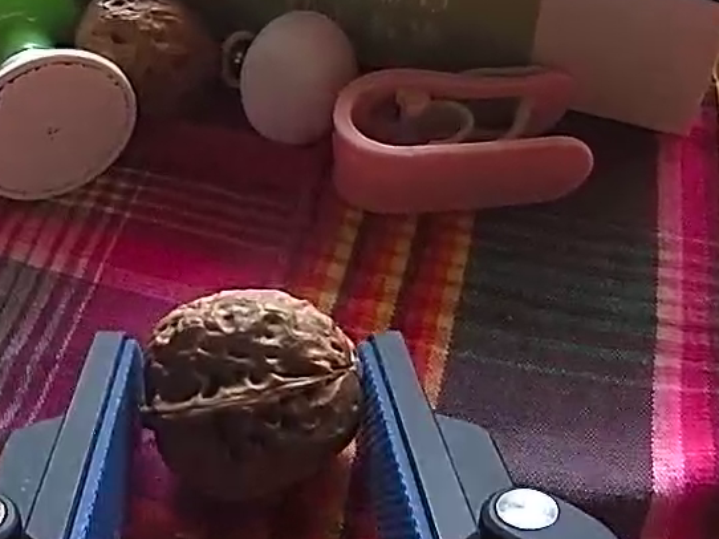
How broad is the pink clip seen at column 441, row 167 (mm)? 25 mm, roughly.
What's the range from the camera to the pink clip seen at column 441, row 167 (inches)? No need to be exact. Roughly 5 in.
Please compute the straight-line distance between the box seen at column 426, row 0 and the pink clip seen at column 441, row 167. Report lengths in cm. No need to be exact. roughly 4 cm
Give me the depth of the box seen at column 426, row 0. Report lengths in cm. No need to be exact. 15 cm.
